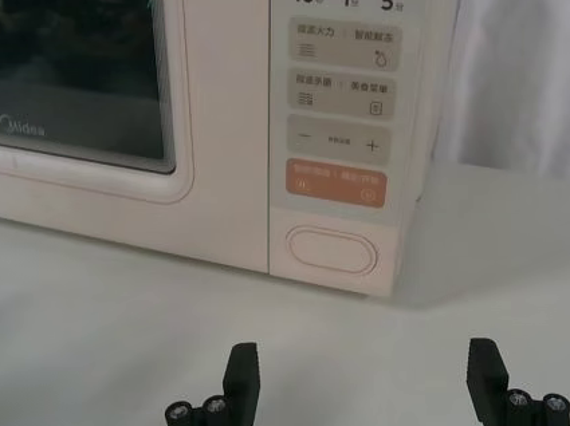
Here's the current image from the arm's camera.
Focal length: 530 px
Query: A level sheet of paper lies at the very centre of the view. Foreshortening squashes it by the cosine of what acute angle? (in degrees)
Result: about 59 degrees
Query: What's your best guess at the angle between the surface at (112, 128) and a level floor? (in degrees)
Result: about 89 degrees
